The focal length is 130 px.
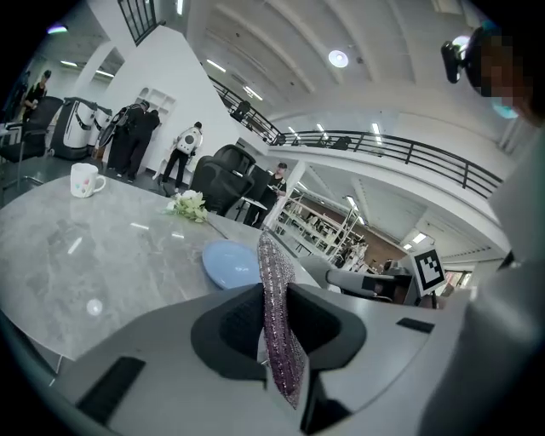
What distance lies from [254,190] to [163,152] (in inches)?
101.18

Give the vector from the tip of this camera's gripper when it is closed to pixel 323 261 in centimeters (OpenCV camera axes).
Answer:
(33.3, 23.9, 73.3)

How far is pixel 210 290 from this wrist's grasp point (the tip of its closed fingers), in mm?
259

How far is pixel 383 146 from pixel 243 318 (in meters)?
3.756

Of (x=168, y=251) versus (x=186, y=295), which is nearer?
(x=186, y=295)

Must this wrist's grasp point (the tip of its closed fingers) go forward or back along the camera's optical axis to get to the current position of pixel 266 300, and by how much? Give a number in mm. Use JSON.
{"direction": "back", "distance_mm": 19}

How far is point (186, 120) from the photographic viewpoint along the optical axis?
7.320 ft

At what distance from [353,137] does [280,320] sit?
13.693 ft

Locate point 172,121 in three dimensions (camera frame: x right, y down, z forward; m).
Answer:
(-2.324, -2.261, 2.046)

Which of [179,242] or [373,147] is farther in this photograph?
[373,147]

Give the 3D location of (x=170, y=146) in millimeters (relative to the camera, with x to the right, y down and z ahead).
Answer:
(-2418, -1735, 2285)

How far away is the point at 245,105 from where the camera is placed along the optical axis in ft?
13.398

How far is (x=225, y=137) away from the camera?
3.080 meters

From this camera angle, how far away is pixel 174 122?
2.077 metres

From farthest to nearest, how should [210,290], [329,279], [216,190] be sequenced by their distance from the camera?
[216,190] > [210,290] > [329,279]

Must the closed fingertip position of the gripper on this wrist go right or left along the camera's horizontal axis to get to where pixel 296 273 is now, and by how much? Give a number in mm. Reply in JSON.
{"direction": "right", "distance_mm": 100}

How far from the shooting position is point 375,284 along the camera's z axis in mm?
146

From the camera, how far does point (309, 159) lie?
346.1 centimetres

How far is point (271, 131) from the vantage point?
5.057m

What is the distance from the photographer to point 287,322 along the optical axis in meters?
0.090

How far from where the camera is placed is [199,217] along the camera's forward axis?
521 millimetres

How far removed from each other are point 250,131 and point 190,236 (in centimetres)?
551.3

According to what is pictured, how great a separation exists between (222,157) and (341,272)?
96.5 centimetres

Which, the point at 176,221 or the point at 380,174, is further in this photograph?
the point at 380,174

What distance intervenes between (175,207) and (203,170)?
39.2 centimetres

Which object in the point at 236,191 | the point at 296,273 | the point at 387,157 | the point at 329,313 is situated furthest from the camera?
the point at 387,157

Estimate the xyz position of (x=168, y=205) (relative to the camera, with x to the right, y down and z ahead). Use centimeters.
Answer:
(-43.3, -5.9, 43.8)
